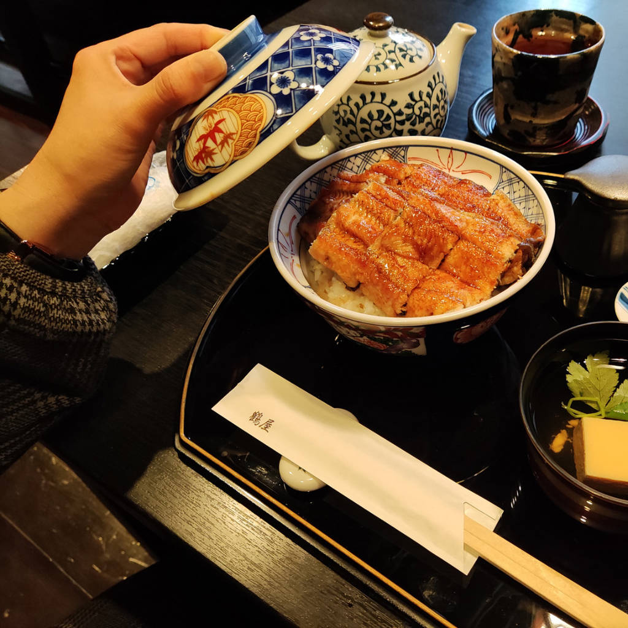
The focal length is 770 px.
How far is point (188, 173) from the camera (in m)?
0.41
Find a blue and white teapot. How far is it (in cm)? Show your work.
Pixel: (395, 88)
Endpoints: (303, 158), (469, 25)
Size in the image = √((469 - 303)² + (158 - 25)²) = 213 px
True size ≈ 13.8 cm
Depth = focal length · true size / size in the image = 770 · 13.8 / 213 = 49.9 cm
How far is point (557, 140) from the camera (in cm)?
53.2
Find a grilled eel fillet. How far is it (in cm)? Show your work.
Pixel: (417, 237)
Endpoints: (301, 221), (534, 254)
Size in the image = √((534 - 301)² + (254 - 221)²) = 235 px
True size ≈ 13.0 cm
Depth = focal length · true size / size in the image = 770 · 13.0 / 235 = 42.6 cm
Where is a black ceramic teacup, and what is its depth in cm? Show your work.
Pixel: (542, 73)
Endpoints: (524, 144), (558, 9)
Size in the image = √((558 - 524)² + (144 - 9)²) = 139 px
True size ≈ 9.3 cm
Depth = focal length · true size / size in the image = 770 · 9.3 / 139 = 51.5 cm
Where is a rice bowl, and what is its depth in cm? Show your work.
Pixel: (447, 162)
Endpoints: (279, 267), (550, 205)
Size in the image = √((550 - 279)² + (267 - 205)²) = 278 px
True size ≈ 16.1 cm
Depth = focal length · true size / size in the image = 770 · 16.1 / 278 = 44.6 cm
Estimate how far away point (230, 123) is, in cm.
39.7
